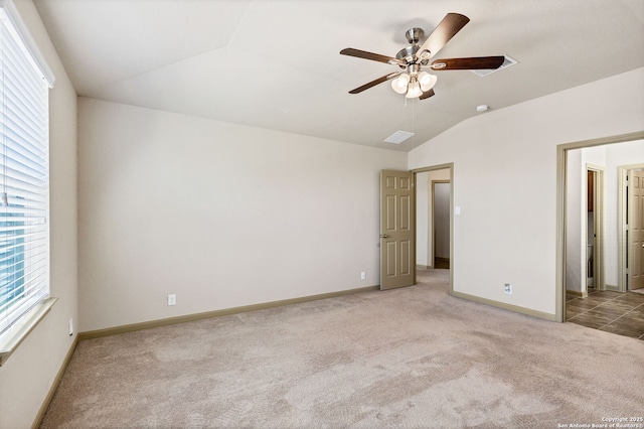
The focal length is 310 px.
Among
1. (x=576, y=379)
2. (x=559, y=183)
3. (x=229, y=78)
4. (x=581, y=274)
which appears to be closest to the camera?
(x=576, y=379)

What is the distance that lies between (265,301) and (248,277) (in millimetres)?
436

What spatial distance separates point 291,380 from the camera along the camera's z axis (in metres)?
2.48

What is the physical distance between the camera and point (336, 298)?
15.9 feet

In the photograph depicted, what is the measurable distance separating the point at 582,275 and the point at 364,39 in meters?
4.92

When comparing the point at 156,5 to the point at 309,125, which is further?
the point at 309,125

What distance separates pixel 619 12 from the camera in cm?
239

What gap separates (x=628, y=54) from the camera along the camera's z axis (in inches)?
116

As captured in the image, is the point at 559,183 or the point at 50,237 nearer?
the point at 50,237

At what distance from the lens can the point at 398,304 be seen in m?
4.52

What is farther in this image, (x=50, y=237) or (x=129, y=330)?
(x=129, y=330)

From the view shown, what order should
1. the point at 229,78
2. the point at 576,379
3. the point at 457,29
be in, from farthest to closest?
the point at 229,78 > the point at 576,379 > the point at 457,29

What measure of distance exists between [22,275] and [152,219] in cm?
176

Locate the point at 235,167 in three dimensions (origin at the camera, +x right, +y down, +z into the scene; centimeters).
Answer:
(-111, -61, 405)

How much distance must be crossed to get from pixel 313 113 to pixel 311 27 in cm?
156

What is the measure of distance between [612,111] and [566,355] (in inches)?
102

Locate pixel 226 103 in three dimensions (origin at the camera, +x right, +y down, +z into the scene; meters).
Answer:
(-1.08, -1.26, 3.54)

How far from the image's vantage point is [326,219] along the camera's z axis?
16.0 feet

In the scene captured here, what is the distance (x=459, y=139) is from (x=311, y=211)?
8.42 ft

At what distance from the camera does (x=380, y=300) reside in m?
4.73

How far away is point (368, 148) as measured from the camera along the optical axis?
5332 mm

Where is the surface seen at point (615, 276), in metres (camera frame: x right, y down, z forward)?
(4.88, 1.03, 5.21)

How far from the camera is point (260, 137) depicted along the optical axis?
4.25 m
